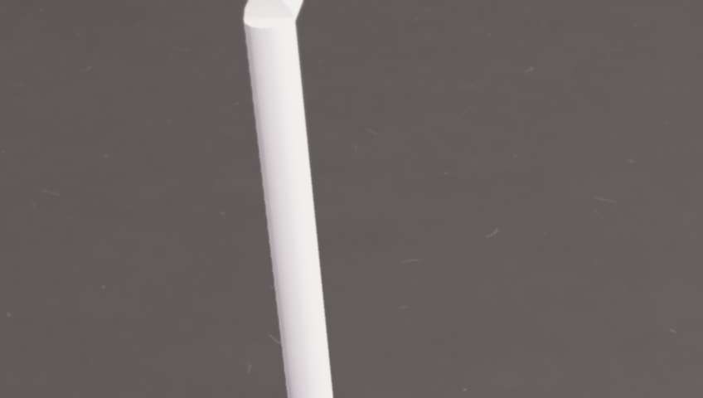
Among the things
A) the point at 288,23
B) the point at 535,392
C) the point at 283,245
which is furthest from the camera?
the point at 535,392

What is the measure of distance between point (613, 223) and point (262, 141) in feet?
2.474

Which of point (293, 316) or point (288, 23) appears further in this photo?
point (293, 316)

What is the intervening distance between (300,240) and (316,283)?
0.59 inches

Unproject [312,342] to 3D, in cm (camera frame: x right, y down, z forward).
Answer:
(-1.0, 3.7, 47.0)

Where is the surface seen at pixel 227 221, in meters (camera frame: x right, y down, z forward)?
(-0.082, 0.015, 1.203)

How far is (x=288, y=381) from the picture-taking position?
0.479 metres

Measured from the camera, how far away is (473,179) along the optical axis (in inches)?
49.75

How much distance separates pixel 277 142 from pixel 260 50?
2.5 centimetres

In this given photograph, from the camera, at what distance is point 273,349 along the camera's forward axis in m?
1.007

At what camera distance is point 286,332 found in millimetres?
470

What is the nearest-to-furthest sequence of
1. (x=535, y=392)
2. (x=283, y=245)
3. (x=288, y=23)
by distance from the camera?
(x=288, y=23) → (x=283, y=245) → (x=535, y=392)

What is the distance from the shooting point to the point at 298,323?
0.467 metres

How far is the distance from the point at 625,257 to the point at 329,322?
20.0 cm

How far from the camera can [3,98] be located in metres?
1.506

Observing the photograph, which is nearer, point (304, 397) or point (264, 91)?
point (264, 91)

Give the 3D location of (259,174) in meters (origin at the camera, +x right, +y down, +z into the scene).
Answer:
(-0.065, -0.017, 1.293)

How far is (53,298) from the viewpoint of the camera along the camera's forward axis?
3.578ft

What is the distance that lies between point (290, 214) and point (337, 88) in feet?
3.436

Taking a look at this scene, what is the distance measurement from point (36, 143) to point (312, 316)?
3.110 feet

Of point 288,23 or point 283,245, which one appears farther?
point 283,245

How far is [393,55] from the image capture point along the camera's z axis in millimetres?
1584

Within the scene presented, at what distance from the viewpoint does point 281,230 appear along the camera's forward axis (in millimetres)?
453
